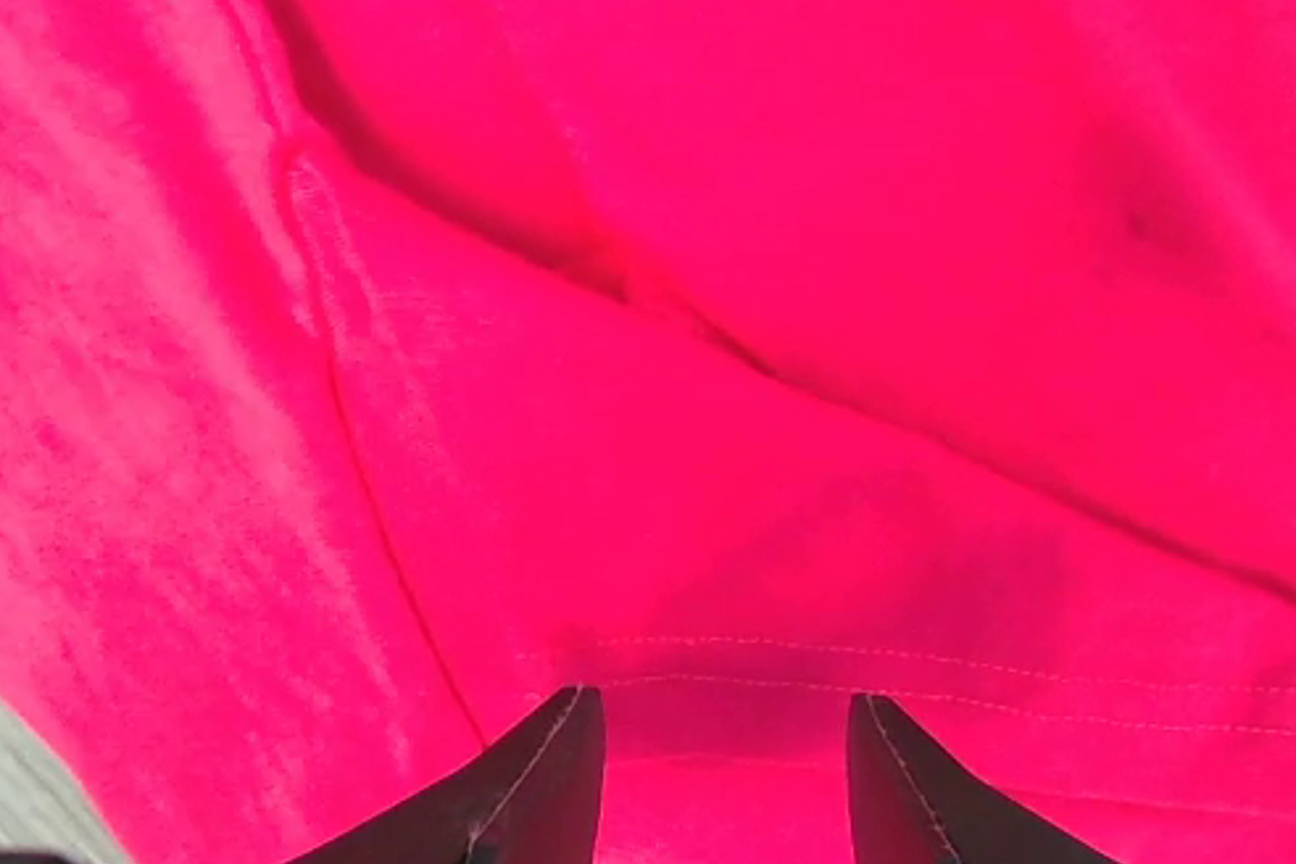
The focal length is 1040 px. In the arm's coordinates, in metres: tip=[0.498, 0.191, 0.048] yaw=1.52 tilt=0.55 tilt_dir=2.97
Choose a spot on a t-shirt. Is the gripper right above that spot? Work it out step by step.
T-shirt: pixel (815, 301)
Where the gripper would land: (714, 673)
Offset right in the picture ~ 0.015 m
Offset up in the picture ~ 0.057 m
Picture right, in the arm's axes = (cos(yaw), sin(yaw)) = (cos(1.52), sin(1.52)) = (0.051, 0.999)
Picture up, in the arm's axes = (-sin(yaw), cos(yaw)) = (-0.999, 0.051)
Move = offset right * picture right + offset up * picture up = 0.015 * (0.051, 0.999) + 0.057 * (-0.999, 0.051) = (-0.056, 0.018) m
Goal = tip + move = (0.498, 0.191) + (-0.056, 0.018) = (0.442, 0.209) m
Length of the move = sqrt((-0.056)**2 + 0.018**2) = 0.059 m
Lined up (within 0.02 m)? 0.059 >= 0.02, so no
